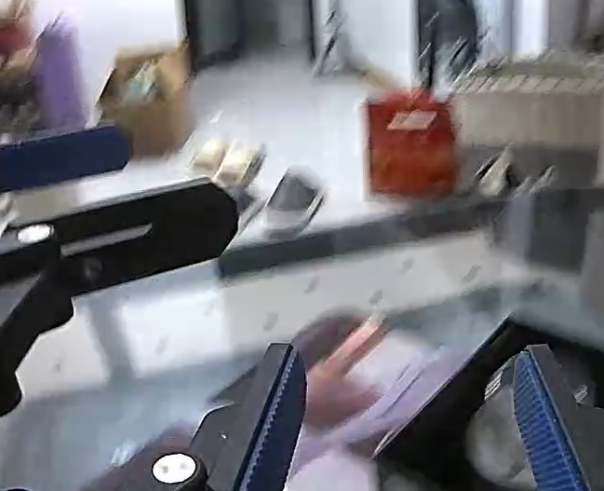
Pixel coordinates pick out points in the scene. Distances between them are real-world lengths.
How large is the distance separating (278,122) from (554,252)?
6.563 ft

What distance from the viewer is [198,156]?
6.515ft

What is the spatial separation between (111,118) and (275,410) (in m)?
2.213

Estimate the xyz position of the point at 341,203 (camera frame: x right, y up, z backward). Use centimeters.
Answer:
(11.3, 12.0, -164.6)

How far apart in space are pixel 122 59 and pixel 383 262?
2050mm

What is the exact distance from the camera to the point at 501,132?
45.78 inches

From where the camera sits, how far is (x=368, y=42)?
2795 millimetres

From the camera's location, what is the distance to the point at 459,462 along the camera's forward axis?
0.253 meters

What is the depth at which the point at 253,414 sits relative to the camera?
0.094 metres

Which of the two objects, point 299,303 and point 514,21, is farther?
point 514,21

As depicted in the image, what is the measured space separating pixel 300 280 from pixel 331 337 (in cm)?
9.3

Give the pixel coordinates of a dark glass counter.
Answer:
[160,320]

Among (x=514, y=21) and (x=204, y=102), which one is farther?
(x=204, y=102)

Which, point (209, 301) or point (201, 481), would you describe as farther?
point (209, 301)

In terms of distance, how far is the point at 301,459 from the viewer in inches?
11.90

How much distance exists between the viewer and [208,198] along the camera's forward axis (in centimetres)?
13.0

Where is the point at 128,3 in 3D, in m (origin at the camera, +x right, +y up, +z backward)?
(-0.809, 1.050, -2.307)

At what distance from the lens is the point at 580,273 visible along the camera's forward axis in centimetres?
46.3
